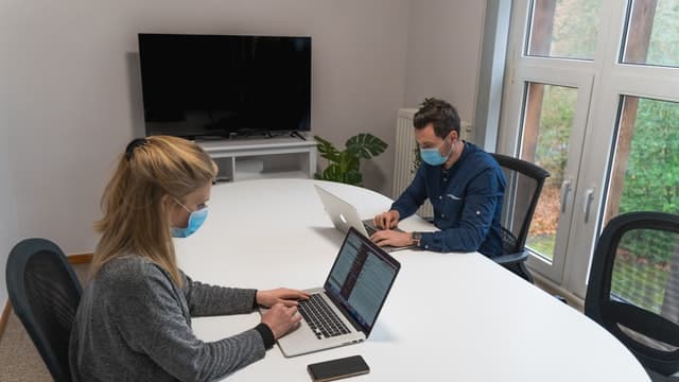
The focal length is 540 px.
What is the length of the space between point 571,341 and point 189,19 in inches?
120

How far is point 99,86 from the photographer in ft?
11.1

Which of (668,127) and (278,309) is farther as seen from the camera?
(668,127)

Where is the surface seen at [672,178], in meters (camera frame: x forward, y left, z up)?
(2.35, -1.45, 0.05)

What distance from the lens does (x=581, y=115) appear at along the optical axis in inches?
106

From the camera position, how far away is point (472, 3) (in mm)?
3299

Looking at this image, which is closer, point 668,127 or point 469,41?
point 668,127

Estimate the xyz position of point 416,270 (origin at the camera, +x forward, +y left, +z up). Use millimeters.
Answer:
(1749, -250, -257)

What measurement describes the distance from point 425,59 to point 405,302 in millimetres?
2707

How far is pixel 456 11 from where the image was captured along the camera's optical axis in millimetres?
3469

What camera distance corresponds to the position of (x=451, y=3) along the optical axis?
11.6 feet

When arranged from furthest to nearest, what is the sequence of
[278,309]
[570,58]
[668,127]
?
[570,58] > [668,127] > [278,309]

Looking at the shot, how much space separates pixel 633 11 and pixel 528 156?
0.96 metres

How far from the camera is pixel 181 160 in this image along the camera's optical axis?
116 cm

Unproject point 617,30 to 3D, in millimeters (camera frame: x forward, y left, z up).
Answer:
(2469, -1278, 737)

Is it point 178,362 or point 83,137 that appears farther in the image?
point 83,137

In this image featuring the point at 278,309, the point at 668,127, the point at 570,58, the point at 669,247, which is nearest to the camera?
the point at 278,309

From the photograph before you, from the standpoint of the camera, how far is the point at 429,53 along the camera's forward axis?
12.6 ft

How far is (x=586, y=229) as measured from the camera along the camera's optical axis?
273 centimetres

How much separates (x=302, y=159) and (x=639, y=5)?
2.26 meters

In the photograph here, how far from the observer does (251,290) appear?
148cm

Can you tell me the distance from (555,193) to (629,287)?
0.79 meters

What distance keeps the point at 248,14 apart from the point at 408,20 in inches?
48.0
